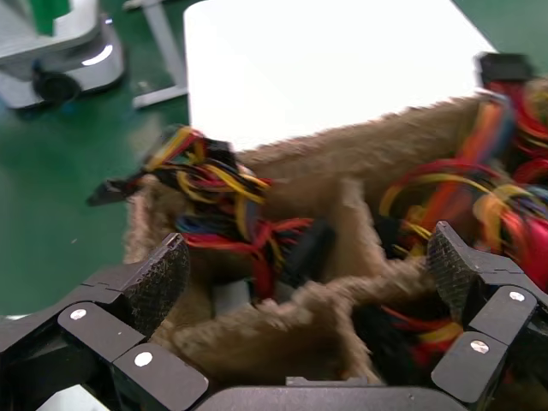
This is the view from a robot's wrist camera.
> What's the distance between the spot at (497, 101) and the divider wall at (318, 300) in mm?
157 mm
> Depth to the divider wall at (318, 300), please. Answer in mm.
199 mm
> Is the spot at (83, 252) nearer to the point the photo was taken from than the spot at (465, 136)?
No
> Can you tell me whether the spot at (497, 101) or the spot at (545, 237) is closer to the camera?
The spot at (545, 237)
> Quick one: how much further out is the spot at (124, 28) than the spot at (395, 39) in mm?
1499 mm
